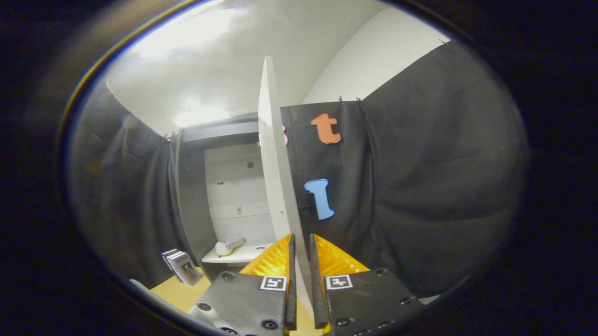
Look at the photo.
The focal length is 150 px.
Question: Camera-to-point (x=304, y=214) range, in metres?
Answer: 0.96 m from the camera.

Question: Work out how far point (x=418, y=170) is from the camera's viewpoint. Measure in metres.
Answer: Somewhere near 0.61 m.

Question: How far back from the lens is point (x=402, y=250), in metres?
Answer: It's about 0.69 m away.

Question: I'm trying to tell which is farther from the camera, point (x=315, y=188) or point (x=250, y=203).
Answer: Point (x=315, y=188), it's more distant.

